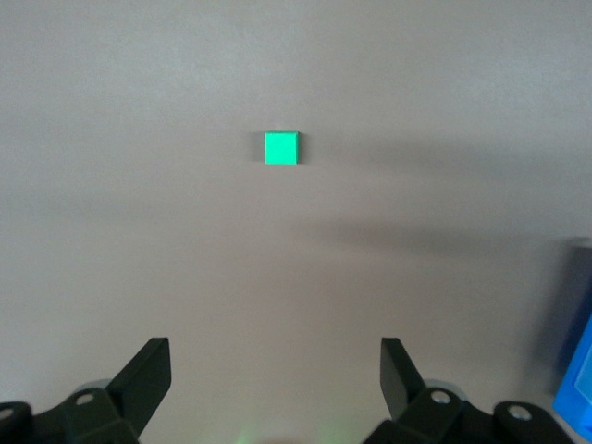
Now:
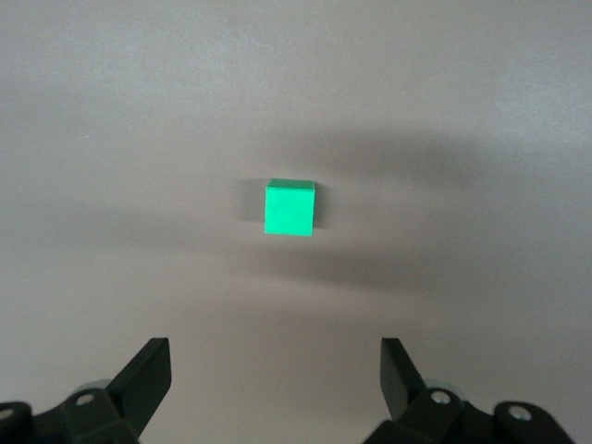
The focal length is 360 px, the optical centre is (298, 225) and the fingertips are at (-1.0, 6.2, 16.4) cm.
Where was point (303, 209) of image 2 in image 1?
[289, 146]
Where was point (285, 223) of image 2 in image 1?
[278, 156]
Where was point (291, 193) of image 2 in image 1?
[281, 135]
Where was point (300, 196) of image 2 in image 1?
[286, 137]
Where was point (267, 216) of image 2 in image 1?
[267, 153]
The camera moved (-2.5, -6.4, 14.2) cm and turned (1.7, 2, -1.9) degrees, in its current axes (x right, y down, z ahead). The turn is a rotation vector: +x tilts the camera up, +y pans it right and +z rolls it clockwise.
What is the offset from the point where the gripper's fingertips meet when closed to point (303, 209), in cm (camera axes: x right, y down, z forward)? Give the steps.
In image 1: (289, 146)
Lens distortion: small
With the camera's turn undone = (289, 146) rotated by (-1.7, -2, 1.9) degrees = (279, 157)
Parallax in y = 157 - 209 = -52 px
Pixels from centre = 157 - 225 = -68 px
Depth = (focal length · move down - pixels from centre · move ahead) / parallax = (360 · (-6.4) - (-68) · 14.2) / (-52) = (-2304 - (-965.6)) / (-52) = -1338.4 / (-52) = 25.7 cm
Right of the camera = (x - centre x) · depth / focal length = (303 - 298) · 25.7 / 360 = 0.4 cm
Down from the camera = (y - centre y) · depth / focal length = (209 - 225) · 25.7 / 360 = -1.1 cm
Offset = (right, down, depth) - fingertips = (0.4, -1.1, 25.7) - (-1.0, 6.2, 16.4) = (1.4, -7.3, 9.3) cm
If I closed now, would that point be between the fingertips? no
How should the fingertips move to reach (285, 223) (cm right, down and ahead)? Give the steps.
In image 1: (278, 156)
Lens distortion: small
With the camera's turn undone = (278, 156) rotated by (-1.7, -2, 1.9) degrees = (268, 166)
Parallax in y = 166 - 223 = -57 px
Pixels from centre = 166 - 225 = -59 px
Depth = (focal length · move down - pixels from centre · move ahead) / parallax = (360 · (-6.4) - (-59) · 14.2) / (-57) = (-2304 - (-837.8)) / (-57) = -1466.2 / (-57) = 25.7 cm
Right of the camera = (x - centre x) · depth / focal length = (285 - 298) · 25.7 / 360 = -0.9 cm
Down from the camera = (y - centre y) · depth / focal length = (223 - 225) · 25.7 / 360 = -0.1 cm
Offset = (right, down, depth) - fingertips = (-0.9, -0.1, 25.7) - (-1.0, 6.2, 16.4) = (0.1, -6.3, 9.3) cm
If I closed now, would that point be between the fingertips? no
